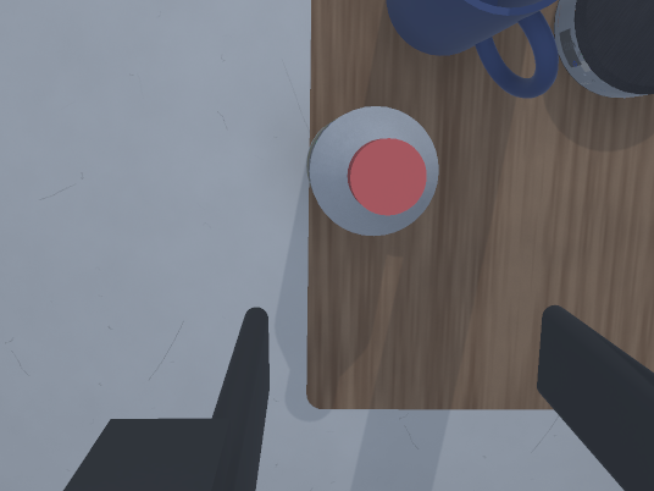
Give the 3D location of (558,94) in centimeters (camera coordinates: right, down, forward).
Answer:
(13.9, -9.1, 36.7)

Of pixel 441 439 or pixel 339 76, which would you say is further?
pixel 441 439

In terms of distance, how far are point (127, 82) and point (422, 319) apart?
0.232 m

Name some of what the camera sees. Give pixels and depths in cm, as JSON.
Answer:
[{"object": "bottle", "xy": [372, 170], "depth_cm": 23.5}, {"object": "mug", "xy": [467, 21], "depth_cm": 26.8}, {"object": "can", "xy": [632, 25], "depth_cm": 32.9}]

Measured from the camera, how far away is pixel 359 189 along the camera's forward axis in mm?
236

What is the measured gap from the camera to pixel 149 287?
1.227 ft

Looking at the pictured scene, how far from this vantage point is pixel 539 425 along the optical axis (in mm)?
404

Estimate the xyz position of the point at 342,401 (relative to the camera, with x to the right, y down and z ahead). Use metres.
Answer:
(0.010, 0.102, 0.393)

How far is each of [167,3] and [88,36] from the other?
0.050 m

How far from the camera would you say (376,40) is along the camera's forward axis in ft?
1.169

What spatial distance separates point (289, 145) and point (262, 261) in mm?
74

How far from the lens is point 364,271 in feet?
1.244

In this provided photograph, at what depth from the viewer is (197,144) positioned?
14.21 inches

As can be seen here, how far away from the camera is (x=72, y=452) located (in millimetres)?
389

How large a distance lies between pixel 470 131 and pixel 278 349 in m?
0.181

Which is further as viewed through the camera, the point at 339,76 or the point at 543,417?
the point at 543,417

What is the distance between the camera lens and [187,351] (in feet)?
1.254
